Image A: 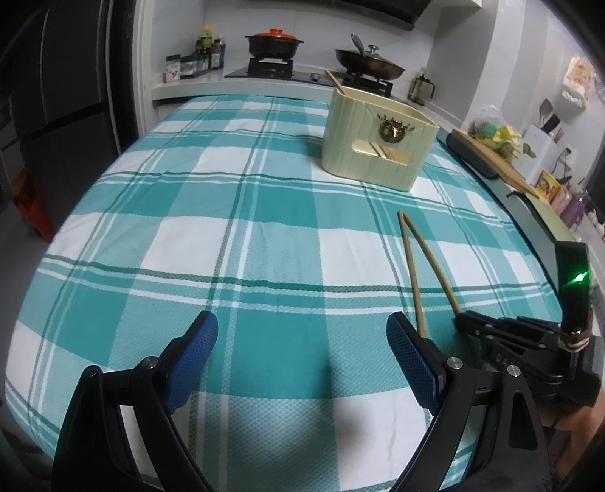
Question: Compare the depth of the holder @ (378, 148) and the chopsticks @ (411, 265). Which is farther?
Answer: The holder.

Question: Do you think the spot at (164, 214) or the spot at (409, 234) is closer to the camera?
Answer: The spot at (164, 214).

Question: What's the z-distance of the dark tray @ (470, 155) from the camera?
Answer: Around 509 millimeters.

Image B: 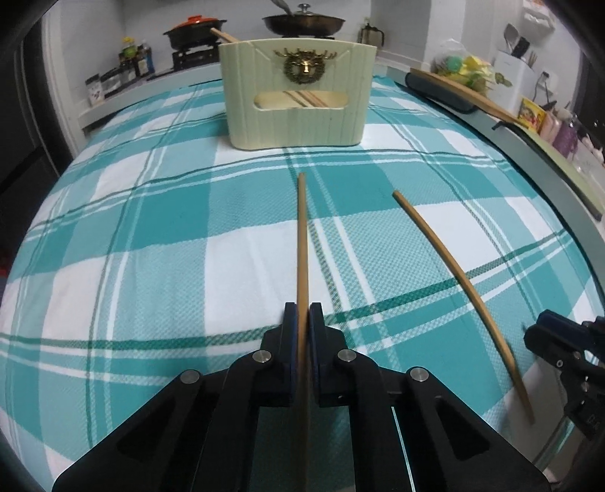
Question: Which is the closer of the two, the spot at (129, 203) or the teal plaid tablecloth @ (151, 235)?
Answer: The teal plaid tablecloth @ (151, 235).

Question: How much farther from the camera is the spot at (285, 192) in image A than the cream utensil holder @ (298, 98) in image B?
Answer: 92 millimeters.

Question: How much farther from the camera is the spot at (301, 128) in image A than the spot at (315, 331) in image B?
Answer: 361 millimeters.

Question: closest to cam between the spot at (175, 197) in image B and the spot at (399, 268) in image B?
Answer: The spot at (399, 268) in image B.

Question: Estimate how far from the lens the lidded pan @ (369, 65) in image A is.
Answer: Around 670 millimeters.

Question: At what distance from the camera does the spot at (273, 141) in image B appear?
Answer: Around 231 millimeters.

